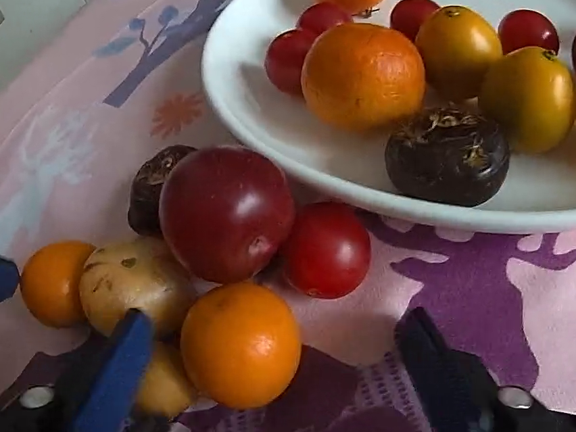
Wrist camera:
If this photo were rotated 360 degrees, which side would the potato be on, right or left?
Left.
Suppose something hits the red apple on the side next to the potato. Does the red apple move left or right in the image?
Right.
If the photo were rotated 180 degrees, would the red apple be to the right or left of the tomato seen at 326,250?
Right.
